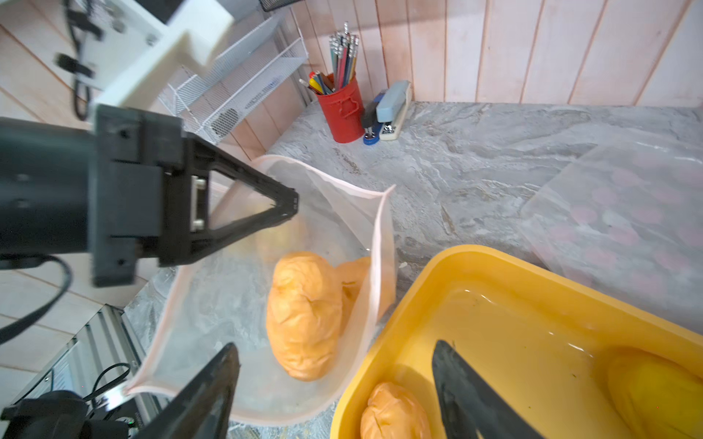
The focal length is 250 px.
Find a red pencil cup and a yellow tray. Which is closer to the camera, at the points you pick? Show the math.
Red pencil cup: at (342, 105), depth ≈ 51.9 cm
Yellow tray: at (535, 330), depth ≈ 26.1 cm
Comparison: 26.1 < 51.9
Answer: yellow tray
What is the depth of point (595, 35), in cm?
36.1
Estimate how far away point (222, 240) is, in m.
0.143
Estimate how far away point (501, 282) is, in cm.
27.2
